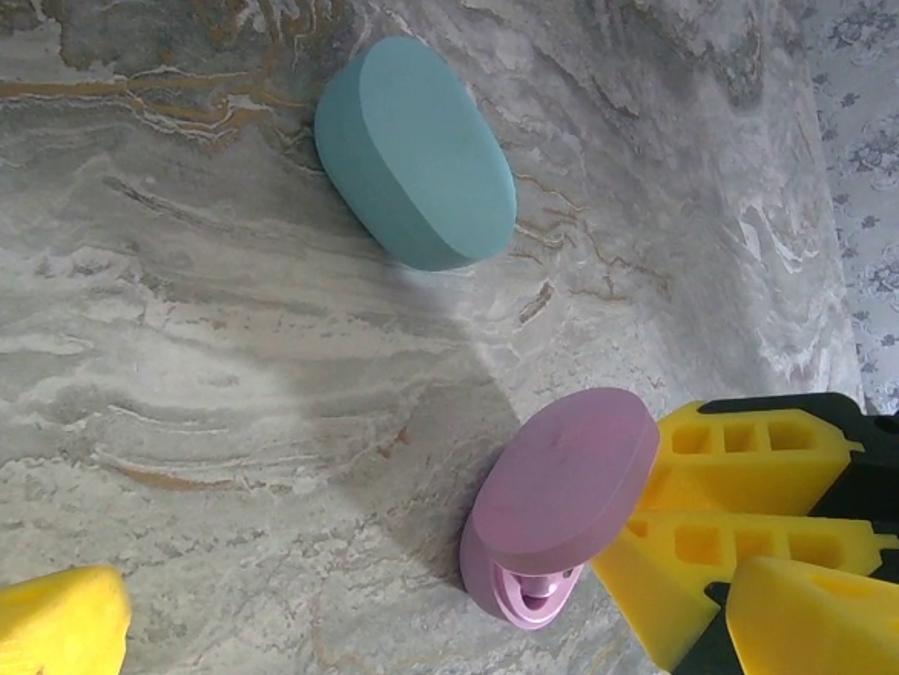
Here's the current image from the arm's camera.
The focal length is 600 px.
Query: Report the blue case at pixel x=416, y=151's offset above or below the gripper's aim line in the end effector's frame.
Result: It's 6 centimeters up.
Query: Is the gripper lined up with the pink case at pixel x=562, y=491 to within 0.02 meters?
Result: No.
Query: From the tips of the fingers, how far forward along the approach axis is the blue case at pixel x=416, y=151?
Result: 8 centimeters from the fingertips.
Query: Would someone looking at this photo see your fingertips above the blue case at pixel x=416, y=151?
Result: No.
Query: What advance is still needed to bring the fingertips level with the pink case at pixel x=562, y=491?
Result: Something like 5 centimeters.
